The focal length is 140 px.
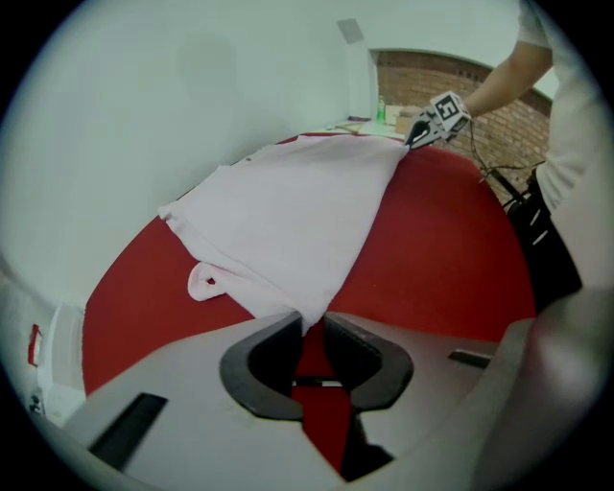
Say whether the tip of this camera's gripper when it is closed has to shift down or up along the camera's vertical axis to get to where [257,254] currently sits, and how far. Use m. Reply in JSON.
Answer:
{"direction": "up", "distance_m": 0.042}

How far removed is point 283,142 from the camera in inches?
22.22

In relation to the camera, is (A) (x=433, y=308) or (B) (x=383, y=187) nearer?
(A) (x=433, y=308)

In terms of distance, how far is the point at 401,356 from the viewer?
0.155ft

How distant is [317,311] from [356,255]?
63 millimetres

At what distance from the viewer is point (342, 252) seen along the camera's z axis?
0.13m

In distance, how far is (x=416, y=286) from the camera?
106mm

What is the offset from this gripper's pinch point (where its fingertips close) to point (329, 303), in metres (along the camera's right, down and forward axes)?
(0.008, -0.001, 0.010)

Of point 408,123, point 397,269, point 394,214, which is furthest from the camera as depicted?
point 408,123

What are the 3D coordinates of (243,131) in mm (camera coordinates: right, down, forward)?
(-262, -429, 448)

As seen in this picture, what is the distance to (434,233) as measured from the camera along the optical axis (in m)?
0.14

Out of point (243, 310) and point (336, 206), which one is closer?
point (243, 310)

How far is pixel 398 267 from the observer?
0.396ft

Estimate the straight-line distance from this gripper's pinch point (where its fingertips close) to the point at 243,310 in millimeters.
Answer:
69

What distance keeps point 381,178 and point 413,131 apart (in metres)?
0.29

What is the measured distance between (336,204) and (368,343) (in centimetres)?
14.5

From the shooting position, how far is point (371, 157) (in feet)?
0.82

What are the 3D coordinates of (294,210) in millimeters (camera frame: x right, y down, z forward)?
(-20, -38, 166)

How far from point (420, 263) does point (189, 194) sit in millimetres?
471

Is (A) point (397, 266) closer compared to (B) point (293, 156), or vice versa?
(A) point (397, 266)

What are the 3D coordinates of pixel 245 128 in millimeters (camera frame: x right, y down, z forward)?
(-256, -442, 447)

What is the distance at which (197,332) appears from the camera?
0.10 metres

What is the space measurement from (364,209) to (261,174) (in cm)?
22.3

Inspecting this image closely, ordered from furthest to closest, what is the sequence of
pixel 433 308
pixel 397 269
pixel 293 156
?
pixel 293 156 → pixel 397 269 → pixel 433 308

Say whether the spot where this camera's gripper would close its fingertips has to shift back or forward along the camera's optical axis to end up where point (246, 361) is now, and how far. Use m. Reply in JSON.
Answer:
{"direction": "back", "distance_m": 0.062}

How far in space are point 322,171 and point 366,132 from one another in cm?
54.2

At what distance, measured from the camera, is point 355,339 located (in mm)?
68
